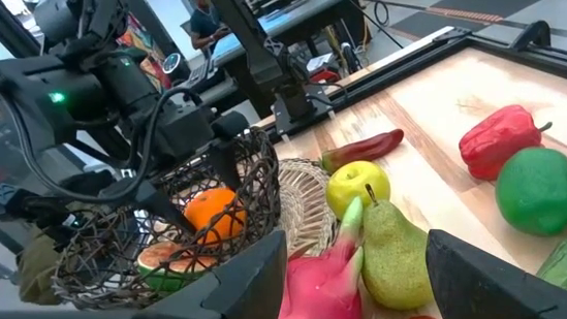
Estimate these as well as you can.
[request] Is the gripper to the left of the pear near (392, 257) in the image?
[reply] yes
